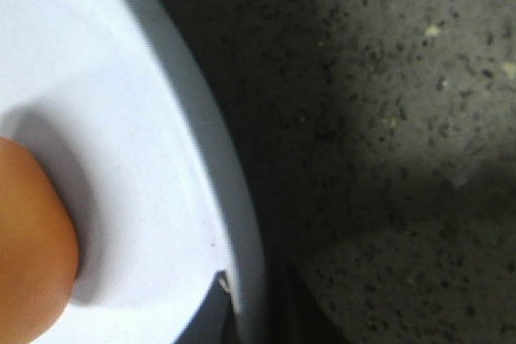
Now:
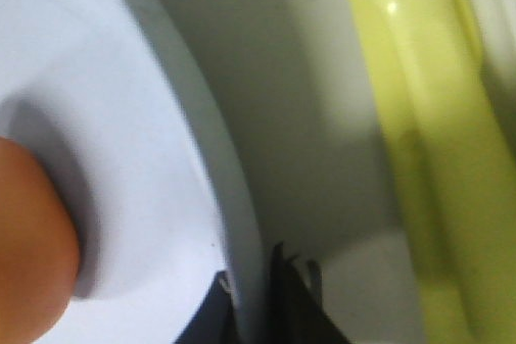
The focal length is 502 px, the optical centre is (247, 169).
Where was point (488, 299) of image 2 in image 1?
out of view
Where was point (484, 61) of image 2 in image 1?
out of view
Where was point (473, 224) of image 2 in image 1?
out of view
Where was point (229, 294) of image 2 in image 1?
on the gripper
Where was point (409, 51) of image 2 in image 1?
out of view
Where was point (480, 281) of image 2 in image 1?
out of view
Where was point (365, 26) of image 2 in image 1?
out of view
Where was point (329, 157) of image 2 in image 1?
out of view
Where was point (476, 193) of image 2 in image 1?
out of view
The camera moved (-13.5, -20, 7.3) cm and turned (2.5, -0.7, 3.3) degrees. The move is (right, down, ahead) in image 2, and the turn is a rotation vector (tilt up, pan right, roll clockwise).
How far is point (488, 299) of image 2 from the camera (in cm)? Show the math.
Same point in image 1: out of view, so can't triangulate
Depth by eye ≈ 9.1 cm
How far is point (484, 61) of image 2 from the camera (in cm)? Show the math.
Same point in image 1: out of view, so can't triangulate
Depth by eye ≈ 9.0 cm
